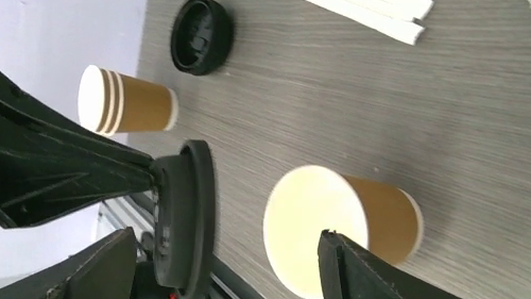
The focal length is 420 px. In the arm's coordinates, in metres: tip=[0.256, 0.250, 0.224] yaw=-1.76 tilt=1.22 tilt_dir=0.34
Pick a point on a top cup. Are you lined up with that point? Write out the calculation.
Top cup: pixel (117, 102)
Where the gripper would land if lowered straight down: (485, 232)
Error right in the image: about -0.385 m
Error up in the image: about 0.152 m
Image right, in the arm's axes = (cos(yaw), sin(yaw)) = (cos(-1.76), sin(-1.76)) = (-0.188, -0.982)
Image up, in the arm's axes = (-sin(yaw), cos(yaw)) = (0.982, -0.188)
Move = error right * image right + error up * image up = -0.385 * (-0.188, -0.982) + 0.152 * (0.982, -0.188) = (0.222, 0.349) m
New position = tip + move = (0.256, 0.250) + (0.222, 0.349) = (0.478, 0.599) m
Length of the move = sqrt(0.222^2 + 0.349^2) = 0.414 m
Lined up (within 0.02 m)? 0.414 >= 0.02, so no
